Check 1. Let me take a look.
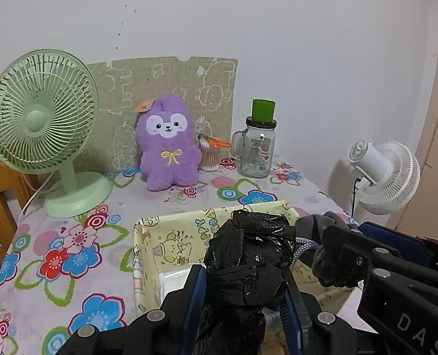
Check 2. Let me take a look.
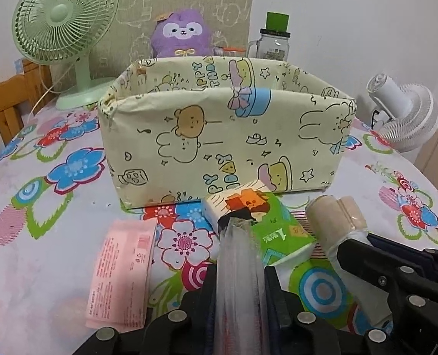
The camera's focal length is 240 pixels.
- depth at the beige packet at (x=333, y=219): 5.2 inches
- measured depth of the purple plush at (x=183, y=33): 18.4 inches
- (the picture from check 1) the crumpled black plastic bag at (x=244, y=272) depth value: 4.1 inches
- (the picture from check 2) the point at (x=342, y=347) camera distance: 2.1 inches
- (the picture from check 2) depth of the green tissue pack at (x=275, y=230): 5.8 inches
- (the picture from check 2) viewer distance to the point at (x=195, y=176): 7.1 inches
